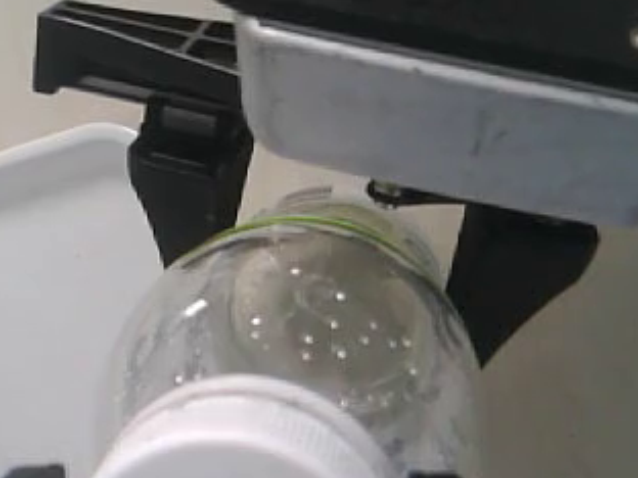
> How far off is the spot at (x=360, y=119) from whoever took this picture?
Roughly 170 millimeters.
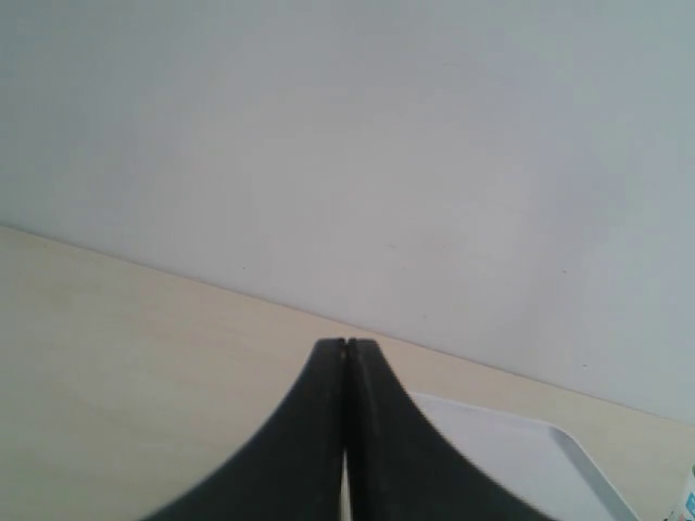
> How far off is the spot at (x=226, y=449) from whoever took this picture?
Roughly 437 millimeters.
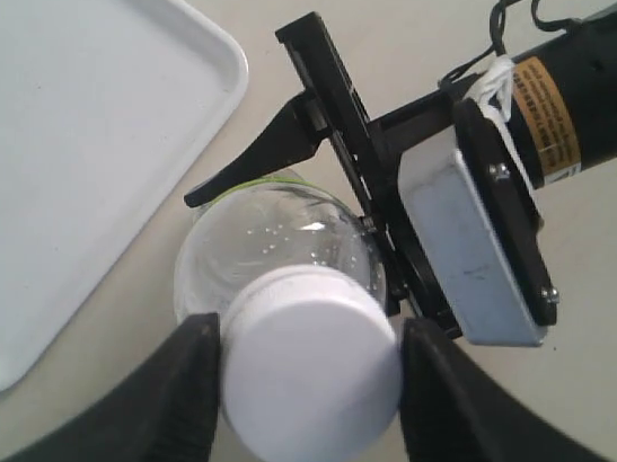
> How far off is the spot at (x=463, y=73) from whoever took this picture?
Roughly 365 millimeters.
